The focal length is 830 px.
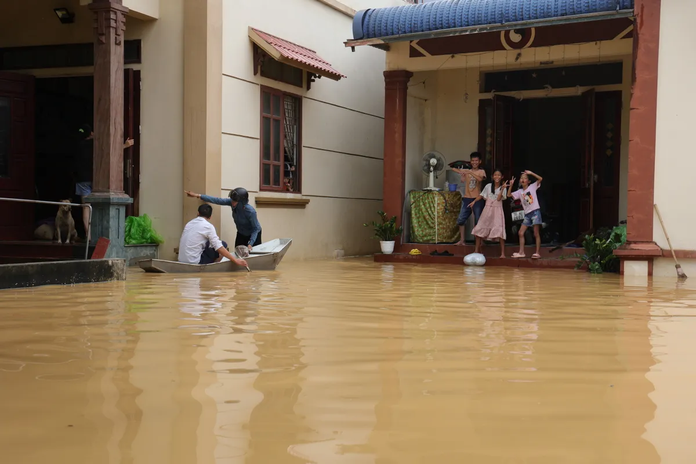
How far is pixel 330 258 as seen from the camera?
1505 cm

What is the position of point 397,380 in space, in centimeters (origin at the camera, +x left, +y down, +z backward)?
(-23, 71, -395)

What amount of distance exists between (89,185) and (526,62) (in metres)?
7.34

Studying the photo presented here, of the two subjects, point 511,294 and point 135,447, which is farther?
point 511,294

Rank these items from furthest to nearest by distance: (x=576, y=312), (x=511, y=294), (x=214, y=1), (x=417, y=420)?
(x=214, y=1), (x=511, y=294), (x=576, y=312), (x=417, y=420)

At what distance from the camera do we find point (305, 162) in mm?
14523

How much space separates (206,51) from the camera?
38.9 feet

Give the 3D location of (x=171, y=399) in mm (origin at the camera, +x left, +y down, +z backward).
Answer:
(745, 706, -3504)

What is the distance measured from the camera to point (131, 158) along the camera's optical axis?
1236 centimetres

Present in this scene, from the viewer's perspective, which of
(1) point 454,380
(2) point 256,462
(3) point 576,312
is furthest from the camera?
(3) point 576,312

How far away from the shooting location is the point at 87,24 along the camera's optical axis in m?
12.6

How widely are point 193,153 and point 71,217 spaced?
191 centimetres

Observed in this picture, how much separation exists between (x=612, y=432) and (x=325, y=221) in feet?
40.2

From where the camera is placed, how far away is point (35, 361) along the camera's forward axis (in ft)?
14.1

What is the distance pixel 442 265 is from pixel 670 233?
389 centimetres

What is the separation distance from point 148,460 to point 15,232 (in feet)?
34.9

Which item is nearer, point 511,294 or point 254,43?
point 511,294

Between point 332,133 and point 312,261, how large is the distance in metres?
2.63

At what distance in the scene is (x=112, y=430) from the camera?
3.03m

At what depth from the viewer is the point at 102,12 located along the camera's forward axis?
10.8 meters

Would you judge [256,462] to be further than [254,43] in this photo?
No

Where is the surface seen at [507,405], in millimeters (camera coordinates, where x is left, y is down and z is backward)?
(-671, 727, -3486)

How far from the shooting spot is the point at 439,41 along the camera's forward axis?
47.2 ft
